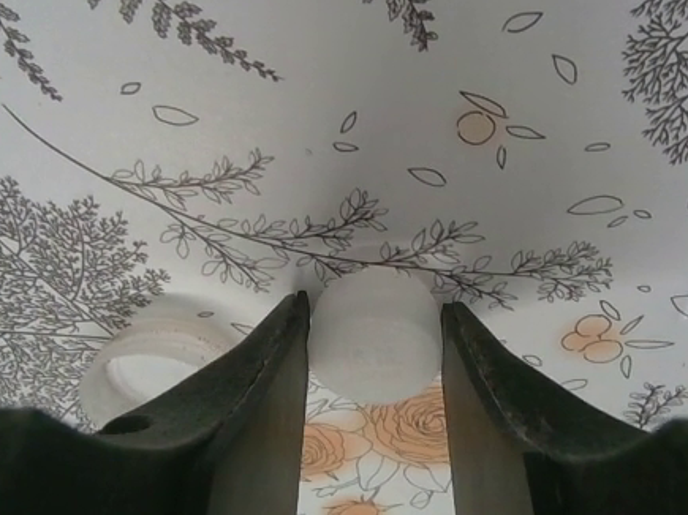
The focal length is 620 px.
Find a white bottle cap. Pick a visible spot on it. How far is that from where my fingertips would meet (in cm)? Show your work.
Where the fingertips would meet: at (377, 311), depth ≈ 14.9 cm
White bottle cap: at (375, 321), depth ≈ 13.8 cm
Ahead = object depth − fingertip depth = 13.8 − 14.9 = -1.1 cm
Right of the fingertips ≈ 0.0 cm
Down from the fingertips ≈ 0.1 cm
Straight-line distance = √(ahead² + right² + down²) = √((-1.1)² + 0.0² + 0.1²) = 1.1 cm
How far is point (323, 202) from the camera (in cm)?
13.2
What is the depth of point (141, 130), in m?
0.12
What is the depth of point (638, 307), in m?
0.15
